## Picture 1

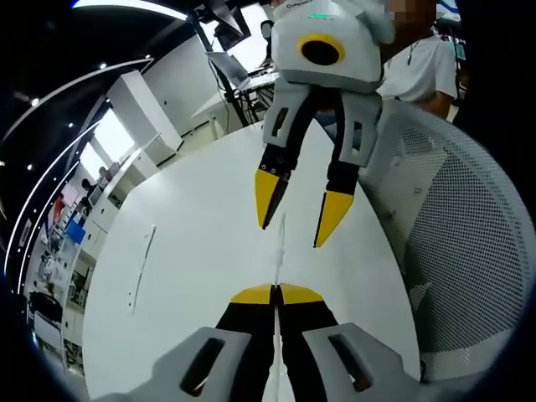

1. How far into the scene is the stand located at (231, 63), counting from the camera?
The depth is 74.8 cm.
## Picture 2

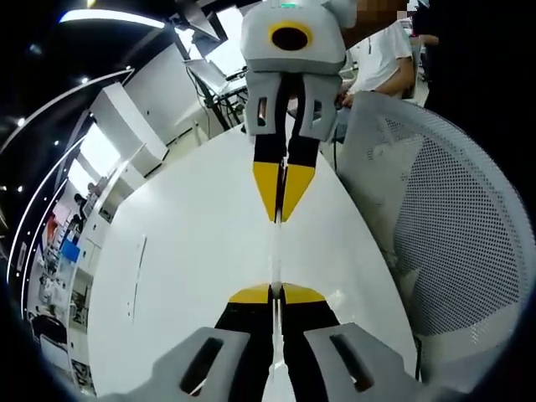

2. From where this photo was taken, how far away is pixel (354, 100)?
23.6 cm.
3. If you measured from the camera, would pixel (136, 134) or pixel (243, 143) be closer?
Pixel (243, 143) is closer.
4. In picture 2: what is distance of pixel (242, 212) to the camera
About 36.5 cm.
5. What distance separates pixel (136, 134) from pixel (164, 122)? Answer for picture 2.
Straight line: 113.2 cm.
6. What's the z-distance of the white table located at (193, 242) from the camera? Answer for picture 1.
The camera is 37.2 cm from the white table located at (193, 242).
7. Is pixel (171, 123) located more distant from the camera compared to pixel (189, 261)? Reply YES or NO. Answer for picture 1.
YES.
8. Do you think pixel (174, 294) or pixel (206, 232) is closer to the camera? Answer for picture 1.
Closer: pixel (174, 294)
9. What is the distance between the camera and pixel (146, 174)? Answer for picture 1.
Estimated at 240.0 cm.
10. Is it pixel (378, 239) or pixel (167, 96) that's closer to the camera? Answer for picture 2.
Pixel (378, 239) is nearer the lens.
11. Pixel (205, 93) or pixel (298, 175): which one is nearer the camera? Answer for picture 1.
The closer one is pixel (298, 175).
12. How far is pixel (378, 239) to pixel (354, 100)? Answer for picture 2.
It comes to 23.3 cm.
